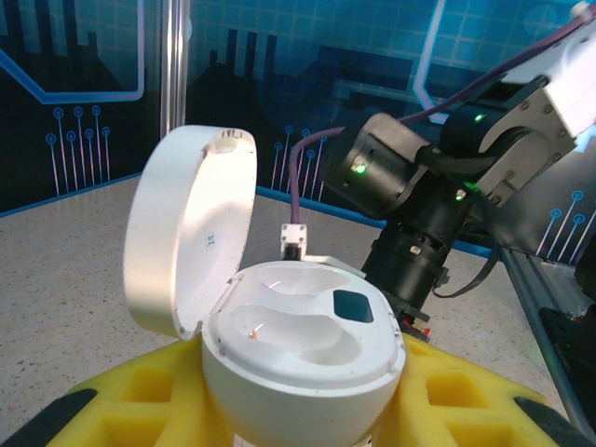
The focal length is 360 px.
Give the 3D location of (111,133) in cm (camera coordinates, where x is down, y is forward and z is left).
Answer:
(-17.0, 68.6, 35.6)

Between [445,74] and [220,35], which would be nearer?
[445,74]

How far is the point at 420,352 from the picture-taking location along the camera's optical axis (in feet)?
0.263

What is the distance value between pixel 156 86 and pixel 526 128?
72.1cm

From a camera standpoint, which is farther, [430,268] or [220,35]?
[220,35]

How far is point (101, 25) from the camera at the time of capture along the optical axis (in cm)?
60.4

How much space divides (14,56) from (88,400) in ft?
2.023

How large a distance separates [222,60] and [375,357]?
0.788 m

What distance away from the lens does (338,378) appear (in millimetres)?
62

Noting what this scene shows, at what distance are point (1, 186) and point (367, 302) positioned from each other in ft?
2.073

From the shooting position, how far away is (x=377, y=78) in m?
0.663

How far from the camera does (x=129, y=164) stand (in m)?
0.751

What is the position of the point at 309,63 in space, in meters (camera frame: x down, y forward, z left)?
(-0.306, 0.694, -0.022)

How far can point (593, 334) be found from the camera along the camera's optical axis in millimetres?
384

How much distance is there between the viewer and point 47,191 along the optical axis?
23.39 inches

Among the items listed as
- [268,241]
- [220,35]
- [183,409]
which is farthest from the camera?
[220,35]

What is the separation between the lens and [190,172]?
0.073 metres

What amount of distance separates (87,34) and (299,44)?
0.363 metres

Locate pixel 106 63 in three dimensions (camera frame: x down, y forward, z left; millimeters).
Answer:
(-281, 634, 338)

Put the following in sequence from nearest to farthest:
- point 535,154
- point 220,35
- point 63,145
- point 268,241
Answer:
point 535,154
point 268,241
point 63,145
point 220,35

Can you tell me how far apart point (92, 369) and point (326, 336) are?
300 mm

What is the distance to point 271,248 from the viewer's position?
0.537 meters

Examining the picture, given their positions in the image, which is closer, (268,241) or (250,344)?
(250,344)
